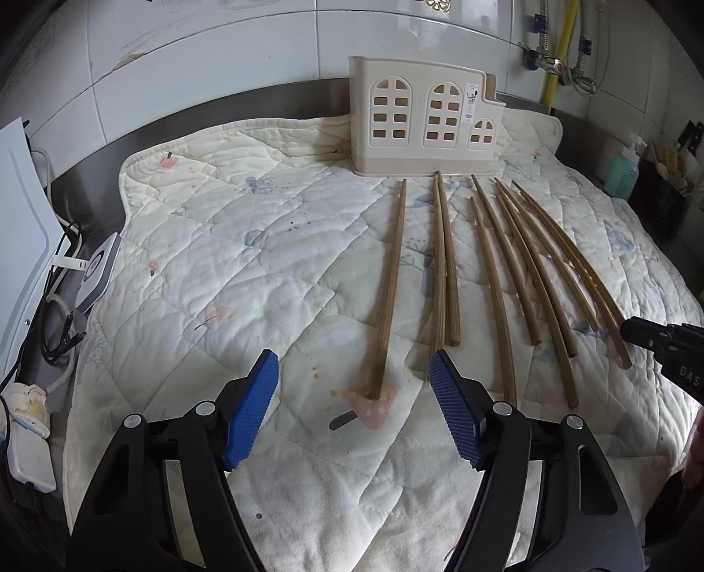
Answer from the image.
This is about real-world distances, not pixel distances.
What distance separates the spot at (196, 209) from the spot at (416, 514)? 33.3 centimeters.
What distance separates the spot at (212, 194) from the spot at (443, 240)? 26.5 centimeters.
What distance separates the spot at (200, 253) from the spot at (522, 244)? 28.5 centimeters.
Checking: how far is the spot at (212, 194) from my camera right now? 28.4 centimeters.
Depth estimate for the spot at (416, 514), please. 8.8 centimeters.
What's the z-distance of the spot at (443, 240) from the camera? 20.9 centimeters.
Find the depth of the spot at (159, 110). 23.8 centimeters.
